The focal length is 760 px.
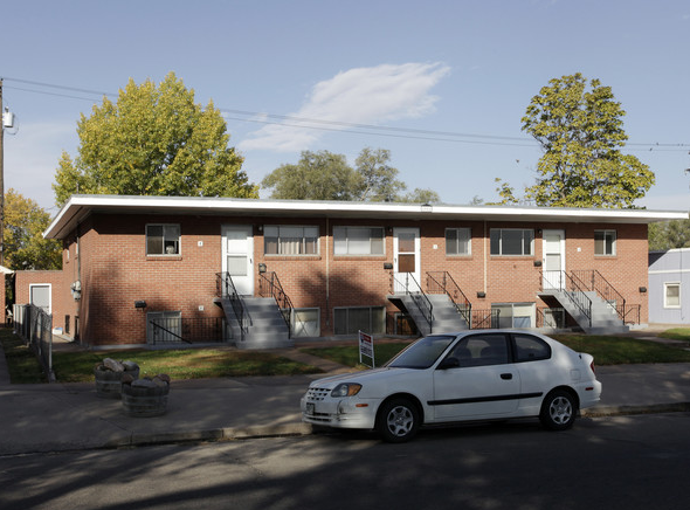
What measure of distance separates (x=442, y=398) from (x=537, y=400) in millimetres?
1651

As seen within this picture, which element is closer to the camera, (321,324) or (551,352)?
(551,352)

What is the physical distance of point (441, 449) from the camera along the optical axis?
10.3 meters

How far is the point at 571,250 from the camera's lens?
3143 centimetres

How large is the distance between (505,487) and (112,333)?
19283 mm

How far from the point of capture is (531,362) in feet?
38.4

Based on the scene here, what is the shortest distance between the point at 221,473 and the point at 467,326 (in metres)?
19.4

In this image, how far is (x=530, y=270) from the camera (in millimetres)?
30691

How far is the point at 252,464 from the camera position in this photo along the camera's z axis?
30.4 feet

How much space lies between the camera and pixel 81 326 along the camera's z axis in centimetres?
2793

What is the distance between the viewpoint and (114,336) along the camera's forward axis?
980 inches

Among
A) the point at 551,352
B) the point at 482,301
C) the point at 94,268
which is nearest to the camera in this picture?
the point at 551,352

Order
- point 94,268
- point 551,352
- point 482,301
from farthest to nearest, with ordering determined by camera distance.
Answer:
point 482,301 → point 94,268 → point 551,352

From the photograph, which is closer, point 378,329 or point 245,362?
point 245,362

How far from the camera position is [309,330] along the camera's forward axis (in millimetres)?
27587

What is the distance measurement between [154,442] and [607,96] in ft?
133

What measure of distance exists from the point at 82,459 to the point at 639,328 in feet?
89.9

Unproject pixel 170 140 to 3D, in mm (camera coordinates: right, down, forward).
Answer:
(-10229, -6668, 44694)

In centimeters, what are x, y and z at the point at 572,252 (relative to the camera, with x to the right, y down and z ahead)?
(939, -12, 3146)

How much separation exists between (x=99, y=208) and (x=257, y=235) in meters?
5.44

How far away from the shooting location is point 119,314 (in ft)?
82.1

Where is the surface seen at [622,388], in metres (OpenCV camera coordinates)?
(5.97, 2.88, 16.33)

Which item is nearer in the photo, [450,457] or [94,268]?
[450,457]
